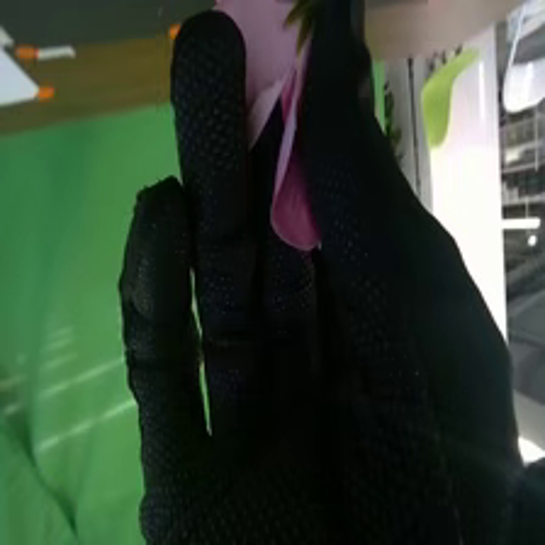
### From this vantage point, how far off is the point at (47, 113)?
around 27.7 cm

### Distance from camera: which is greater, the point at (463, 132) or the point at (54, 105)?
the point at (463, 132)

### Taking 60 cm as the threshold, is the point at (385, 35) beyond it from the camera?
no

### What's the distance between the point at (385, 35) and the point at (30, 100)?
around 39.3 cm

